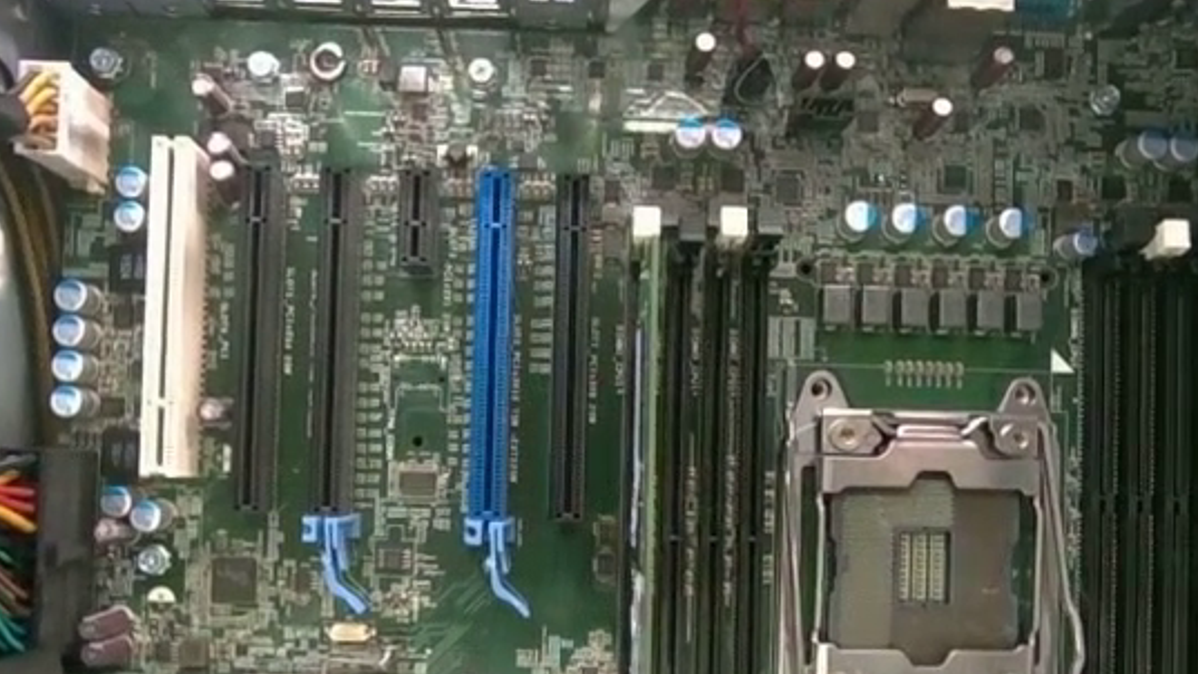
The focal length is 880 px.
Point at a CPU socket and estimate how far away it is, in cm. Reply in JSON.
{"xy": [922, 565], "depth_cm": 23.3}
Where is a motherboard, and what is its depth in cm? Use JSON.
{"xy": [404, 456], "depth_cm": 23.3}
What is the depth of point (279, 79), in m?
0.235
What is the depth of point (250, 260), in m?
0.225
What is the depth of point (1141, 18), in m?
0.232
